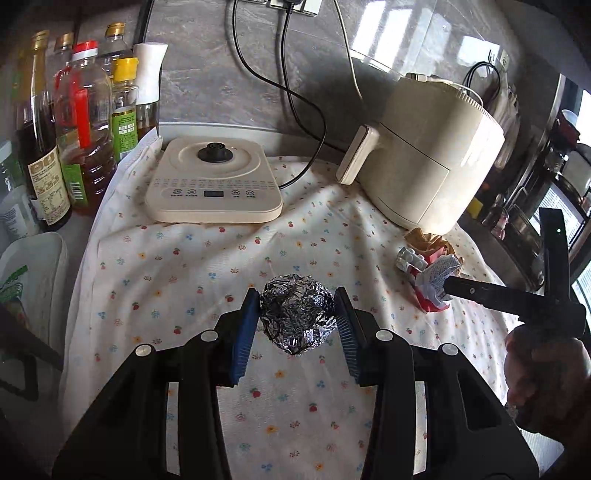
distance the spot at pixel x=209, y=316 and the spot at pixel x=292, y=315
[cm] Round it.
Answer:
About 10 cm, straight-line.
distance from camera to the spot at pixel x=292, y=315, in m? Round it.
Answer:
Around 0.11 m.
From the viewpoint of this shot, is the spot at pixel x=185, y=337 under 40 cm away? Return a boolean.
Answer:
True
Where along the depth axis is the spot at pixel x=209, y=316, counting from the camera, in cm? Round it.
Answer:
About 18 cm.
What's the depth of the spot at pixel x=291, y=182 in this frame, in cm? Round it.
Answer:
About 35 cm from the camera.
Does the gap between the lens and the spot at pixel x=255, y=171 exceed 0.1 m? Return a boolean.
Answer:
True
